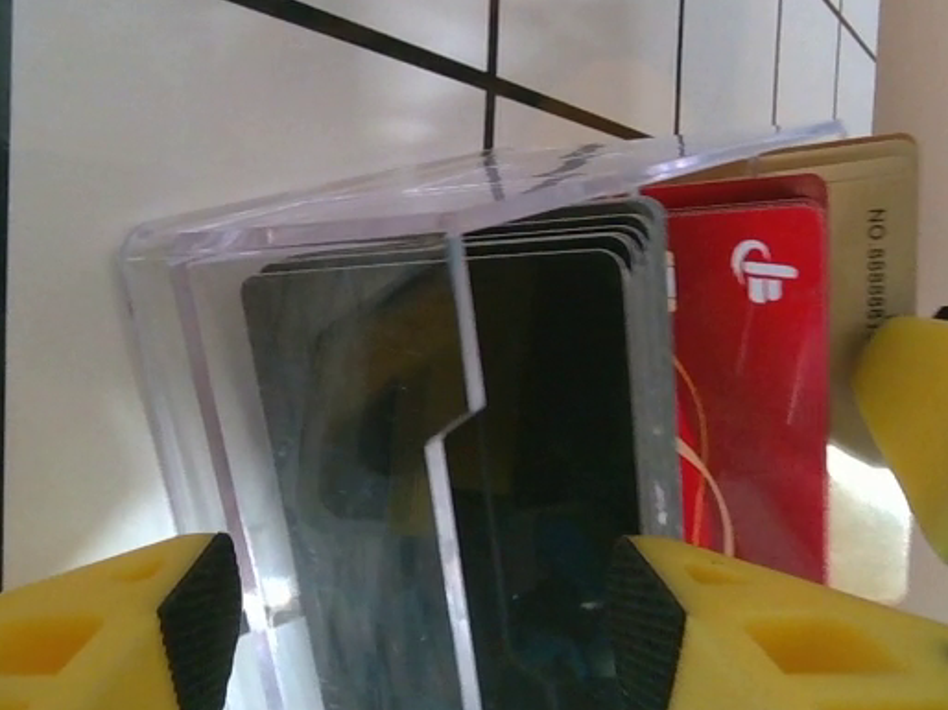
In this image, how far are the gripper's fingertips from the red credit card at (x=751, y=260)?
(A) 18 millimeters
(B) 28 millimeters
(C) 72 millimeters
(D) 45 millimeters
C
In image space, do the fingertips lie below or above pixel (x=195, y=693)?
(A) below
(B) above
B
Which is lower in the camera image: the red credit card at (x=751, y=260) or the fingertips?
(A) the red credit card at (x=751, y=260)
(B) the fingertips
B
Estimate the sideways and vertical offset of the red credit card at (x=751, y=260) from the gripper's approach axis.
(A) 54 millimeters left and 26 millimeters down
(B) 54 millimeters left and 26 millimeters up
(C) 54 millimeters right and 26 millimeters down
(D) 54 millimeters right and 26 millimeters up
D
